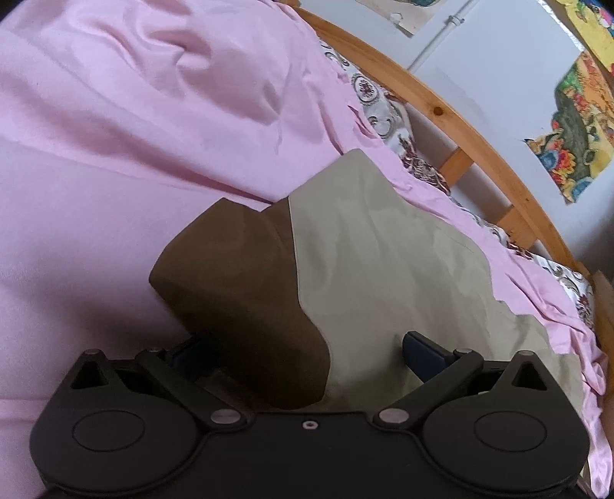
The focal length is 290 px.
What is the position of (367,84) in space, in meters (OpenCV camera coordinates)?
(0.100, -0.313, 0.428)

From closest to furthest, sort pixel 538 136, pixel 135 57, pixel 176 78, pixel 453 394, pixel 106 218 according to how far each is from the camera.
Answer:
pixel 453 394 < pixel 106 218 < pixel 135 57 < pixel 176 78 < pixel 538 136

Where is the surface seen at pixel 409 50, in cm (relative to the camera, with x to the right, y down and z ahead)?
(21.8, -46.3, 47.2)

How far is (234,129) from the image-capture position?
20.1 cm

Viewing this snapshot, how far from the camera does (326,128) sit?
1.055 ft

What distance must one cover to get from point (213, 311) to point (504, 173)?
63.0 centimetres

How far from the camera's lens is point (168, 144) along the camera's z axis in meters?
0.136

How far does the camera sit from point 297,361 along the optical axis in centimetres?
10.6

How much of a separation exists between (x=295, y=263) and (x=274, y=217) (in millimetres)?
40

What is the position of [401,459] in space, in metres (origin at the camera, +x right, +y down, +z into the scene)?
(0.018, 0.039, 0.045)

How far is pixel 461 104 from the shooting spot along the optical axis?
1.650ft

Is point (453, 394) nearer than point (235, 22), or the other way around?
point (453, 394)

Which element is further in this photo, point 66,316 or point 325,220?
point 325,220

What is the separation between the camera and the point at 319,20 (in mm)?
433

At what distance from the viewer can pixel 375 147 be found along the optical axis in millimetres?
431

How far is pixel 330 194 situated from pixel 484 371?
0.183 m

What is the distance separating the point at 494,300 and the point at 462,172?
1.054 feet

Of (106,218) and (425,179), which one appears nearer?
(106,218)

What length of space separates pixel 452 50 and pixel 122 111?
0.654 metres

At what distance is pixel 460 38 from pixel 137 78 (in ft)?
2.135

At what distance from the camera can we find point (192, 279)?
4.07 inches

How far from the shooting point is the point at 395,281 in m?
0.211

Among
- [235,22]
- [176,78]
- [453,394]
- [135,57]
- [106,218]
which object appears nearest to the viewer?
[453,394]
